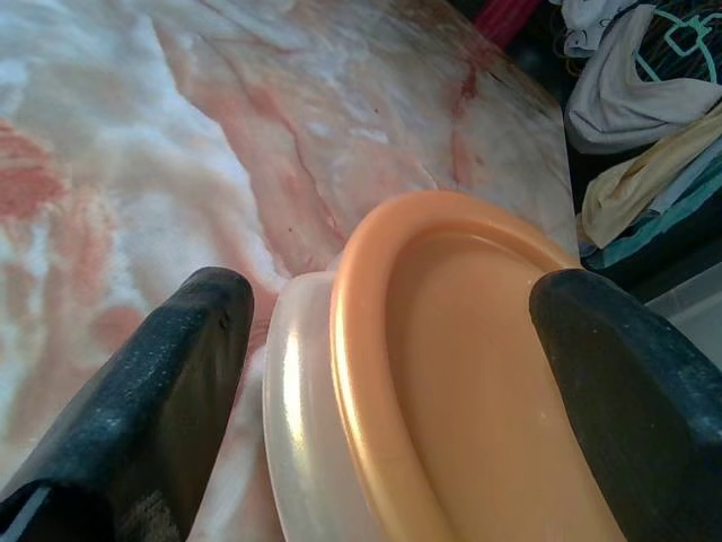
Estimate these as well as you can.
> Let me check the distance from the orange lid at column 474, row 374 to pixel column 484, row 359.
0.6 cm
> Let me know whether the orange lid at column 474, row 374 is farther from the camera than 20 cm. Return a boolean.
false
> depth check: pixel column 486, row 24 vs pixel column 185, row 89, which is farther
pixel column 486, row 24
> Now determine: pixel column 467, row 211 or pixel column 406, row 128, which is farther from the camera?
pixel column 406, row 128
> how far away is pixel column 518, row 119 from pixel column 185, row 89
39.7 cm
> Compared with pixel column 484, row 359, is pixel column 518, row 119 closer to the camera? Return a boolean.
false
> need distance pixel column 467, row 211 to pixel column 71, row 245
11.8 cm
